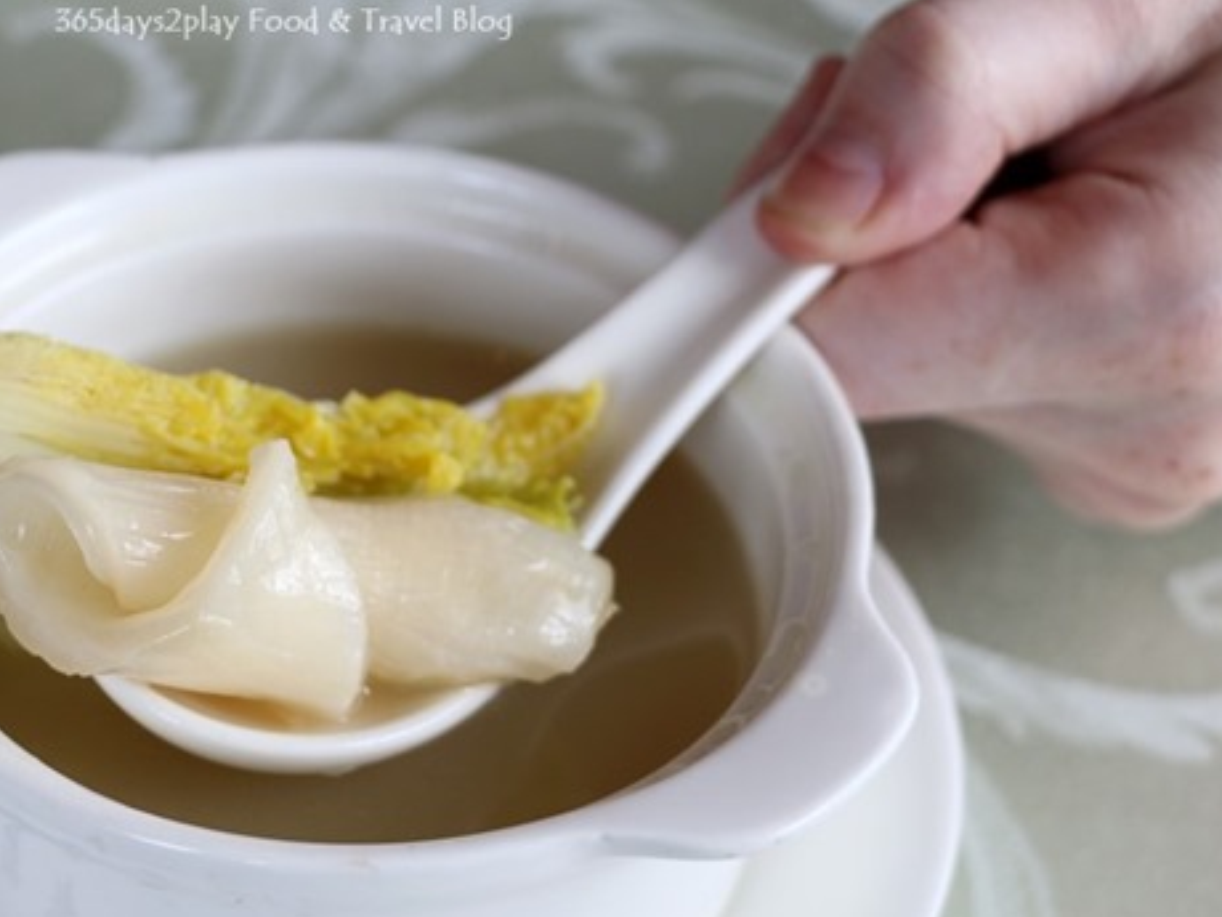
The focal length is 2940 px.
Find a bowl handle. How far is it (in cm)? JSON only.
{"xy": [779, 748], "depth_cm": 32.7}
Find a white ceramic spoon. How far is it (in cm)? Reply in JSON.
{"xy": [620, 455], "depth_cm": 40.1}
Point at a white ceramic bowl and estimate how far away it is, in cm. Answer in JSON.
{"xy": [346, 913], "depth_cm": 31.8}
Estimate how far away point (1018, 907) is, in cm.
39.9
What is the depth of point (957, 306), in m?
0.416
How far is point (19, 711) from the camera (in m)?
0.368
